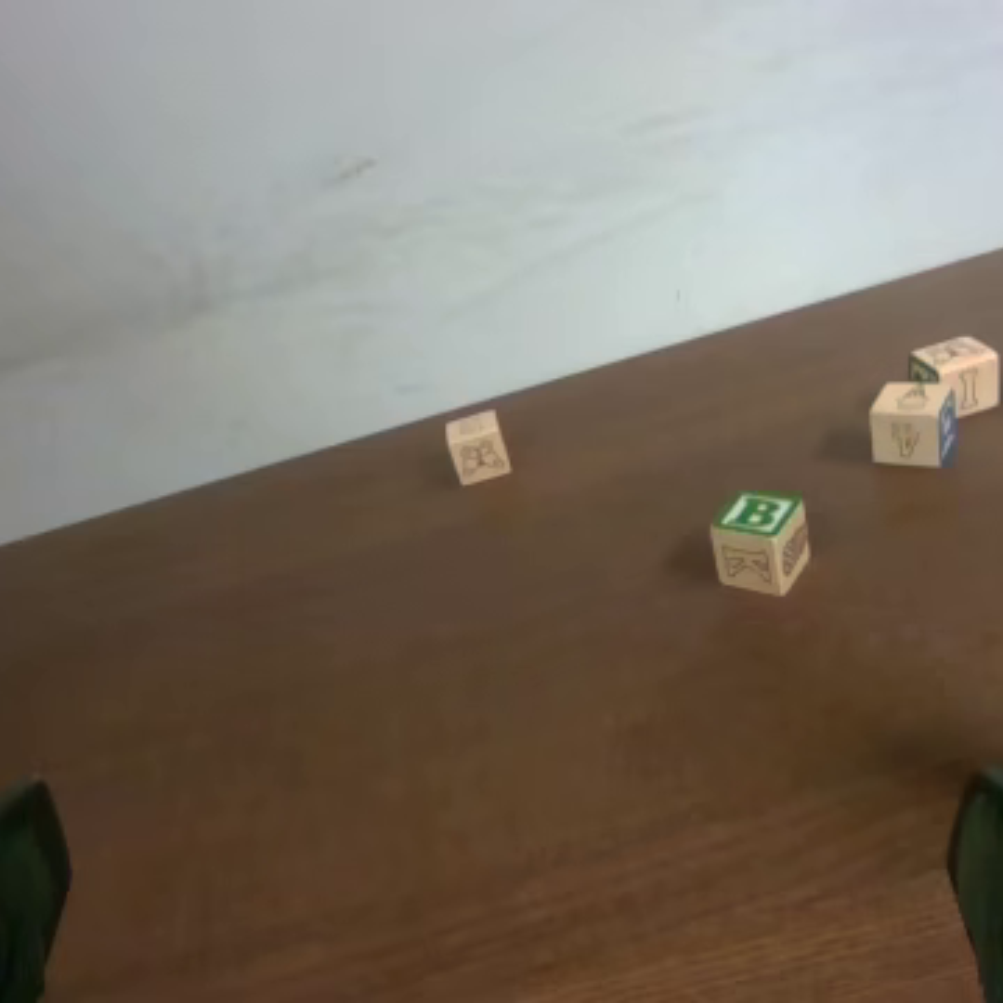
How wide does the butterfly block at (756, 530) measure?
About 4 cm.
